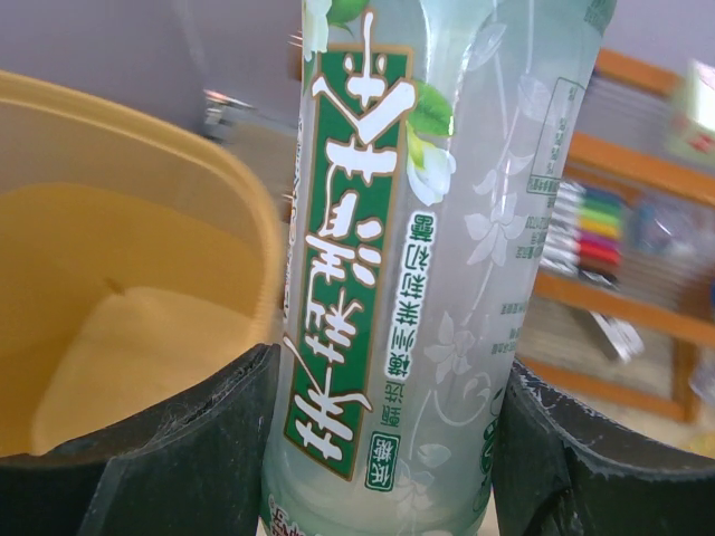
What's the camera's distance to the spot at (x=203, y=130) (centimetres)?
64.0 cm
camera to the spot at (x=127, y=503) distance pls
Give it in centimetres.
6.7 cm
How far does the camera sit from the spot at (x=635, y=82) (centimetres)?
33.1 cm
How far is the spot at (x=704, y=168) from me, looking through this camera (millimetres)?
305 mm
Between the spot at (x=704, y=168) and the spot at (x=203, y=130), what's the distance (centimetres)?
55.7 cm
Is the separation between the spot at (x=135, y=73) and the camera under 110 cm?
yes
